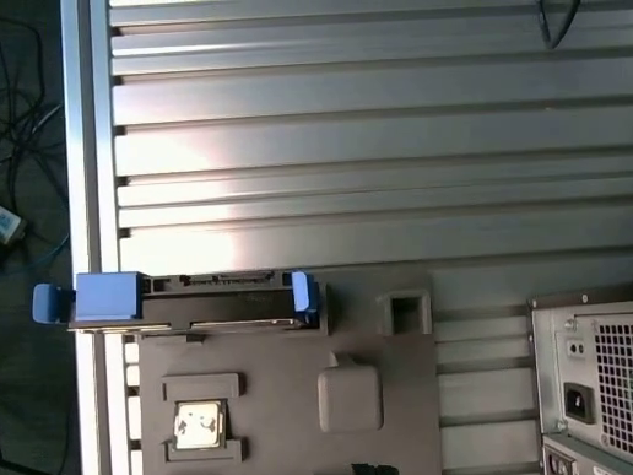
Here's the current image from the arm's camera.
**Does the chip at pixel <199, 425> surpass 0.02 meters in width?**
yes

**Quick check: how far is the grey fixture plate at pixel <405, 405> from the disk at pixel <178, 302> (m)?**
That's roughly 0.205 meters.

